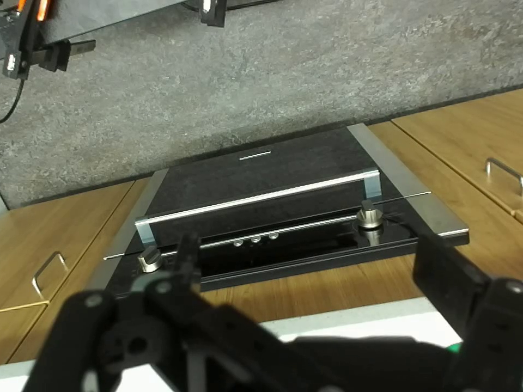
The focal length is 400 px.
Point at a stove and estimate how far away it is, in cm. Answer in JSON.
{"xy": [305, 204], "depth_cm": 70.7}
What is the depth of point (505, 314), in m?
0.096
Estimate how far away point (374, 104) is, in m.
1.173
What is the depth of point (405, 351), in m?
0.093
